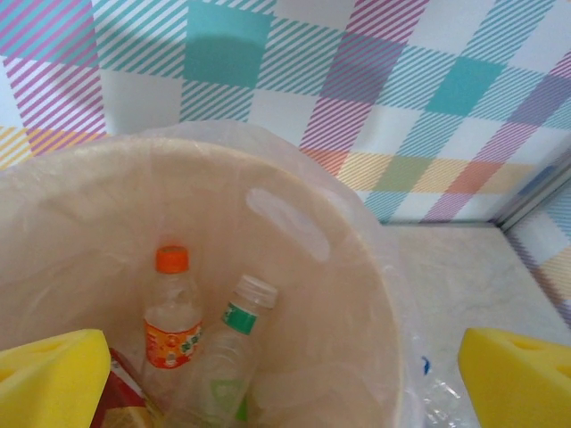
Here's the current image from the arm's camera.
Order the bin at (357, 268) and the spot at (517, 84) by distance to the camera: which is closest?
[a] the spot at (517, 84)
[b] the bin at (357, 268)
b
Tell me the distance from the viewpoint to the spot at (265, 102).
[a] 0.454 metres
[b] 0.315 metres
a
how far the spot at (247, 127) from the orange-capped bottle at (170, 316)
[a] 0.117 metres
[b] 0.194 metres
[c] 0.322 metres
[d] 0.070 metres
b
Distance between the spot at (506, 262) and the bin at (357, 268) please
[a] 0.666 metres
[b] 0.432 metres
a
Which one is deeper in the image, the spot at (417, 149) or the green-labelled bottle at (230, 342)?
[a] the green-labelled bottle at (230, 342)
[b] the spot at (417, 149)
b
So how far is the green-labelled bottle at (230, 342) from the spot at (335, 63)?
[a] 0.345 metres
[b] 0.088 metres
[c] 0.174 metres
a
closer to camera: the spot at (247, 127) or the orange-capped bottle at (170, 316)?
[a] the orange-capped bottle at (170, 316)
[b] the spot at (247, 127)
b
